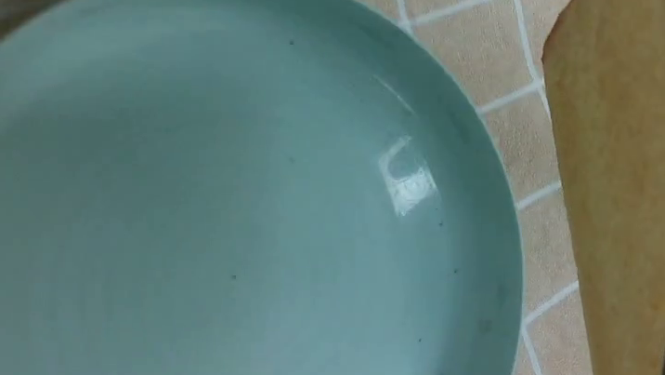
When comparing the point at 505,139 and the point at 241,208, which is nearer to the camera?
the point at 241,208

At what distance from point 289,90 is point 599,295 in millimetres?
135

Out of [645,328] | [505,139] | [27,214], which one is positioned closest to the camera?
[645,328]

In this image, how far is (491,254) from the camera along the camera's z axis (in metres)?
0.296

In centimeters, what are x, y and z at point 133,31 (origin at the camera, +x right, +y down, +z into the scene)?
(-5.5, -4.4, 24.3)

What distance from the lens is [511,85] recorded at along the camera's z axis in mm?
337

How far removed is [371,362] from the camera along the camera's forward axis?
0.923ft

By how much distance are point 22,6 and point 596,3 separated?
160mm

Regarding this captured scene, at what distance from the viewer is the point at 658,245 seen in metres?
0.128

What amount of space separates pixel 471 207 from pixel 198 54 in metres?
0.107

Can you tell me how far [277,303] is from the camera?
266mm

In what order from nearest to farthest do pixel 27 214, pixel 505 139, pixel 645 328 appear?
1. pixel 645 328
2. pixel 27 214
3. pixel 505 139

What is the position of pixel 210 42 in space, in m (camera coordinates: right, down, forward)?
(-0.036, -0.044, 0.257)

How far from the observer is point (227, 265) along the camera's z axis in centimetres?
25.9

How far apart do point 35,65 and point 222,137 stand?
0.057 metres

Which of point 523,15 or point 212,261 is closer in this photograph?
point 212,261

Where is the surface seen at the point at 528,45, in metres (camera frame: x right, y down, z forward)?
(0.082, -0.060, 0.344)

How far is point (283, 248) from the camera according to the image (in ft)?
0.881

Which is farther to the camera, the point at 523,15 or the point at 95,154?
the point at 523,15

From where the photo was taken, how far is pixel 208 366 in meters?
0.254

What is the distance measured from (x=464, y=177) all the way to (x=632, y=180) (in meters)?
0.156

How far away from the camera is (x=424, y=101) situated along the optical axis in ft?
0.956

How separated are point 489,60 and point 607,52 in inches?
7.45
